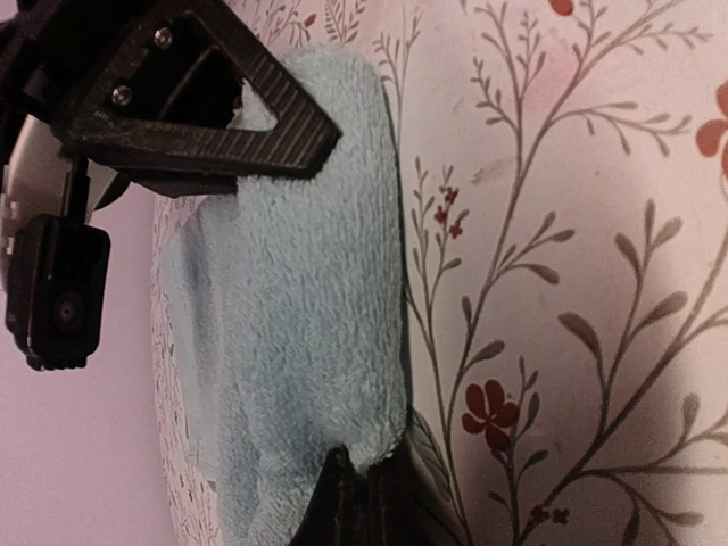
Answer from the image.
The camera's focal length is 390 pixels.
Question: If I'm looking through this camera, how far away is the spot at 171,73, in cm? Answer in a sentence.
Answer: Looking through the camera, the spot at 171,73 is about 10 cm away.

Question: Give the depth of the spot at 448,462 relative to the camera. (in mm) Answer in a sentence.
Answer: From the lens, the spot at 448,462 is about 83 mm away.

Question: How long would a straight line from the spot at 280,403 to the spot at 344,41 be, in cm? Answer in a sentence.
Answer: Taking depth into account, the spot at 280,403 and the spot at 344,41 are 13 cm apart.

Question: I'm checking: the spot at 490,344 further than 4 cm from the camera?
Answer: Yes

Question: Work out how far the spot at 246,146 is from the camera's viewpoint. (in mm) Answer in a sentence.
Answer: The spot at 246,146 is at a depth of 94 mm.

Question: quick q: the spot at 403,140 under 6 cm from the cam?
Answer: No

